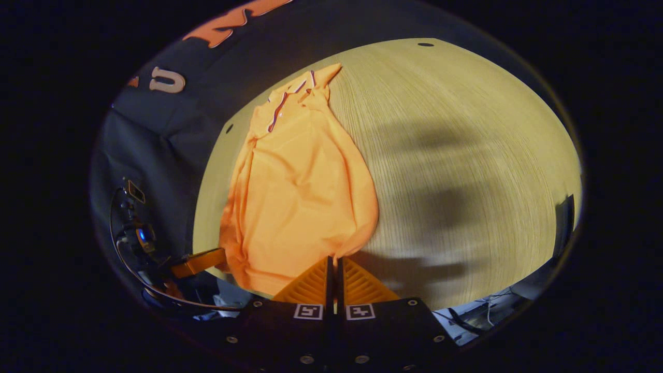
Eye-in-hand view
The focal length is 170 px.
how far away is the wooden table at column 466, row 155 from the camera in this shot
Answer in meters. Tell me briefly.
0.128 m.
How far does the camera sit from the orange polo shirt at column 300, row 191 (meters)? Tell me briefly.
Around 0.208 m.
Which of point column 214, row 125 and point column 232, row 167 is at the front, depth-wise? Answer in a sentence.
The closer one is point column 232, row 167.
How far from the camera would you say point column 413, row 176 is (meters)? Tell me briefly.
Around 0.153 m.
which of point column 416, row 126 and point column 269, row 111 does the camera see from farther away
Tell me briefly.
Point column 269, row 111, I'd say.
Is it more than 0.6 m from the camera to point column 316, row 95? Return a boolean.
false
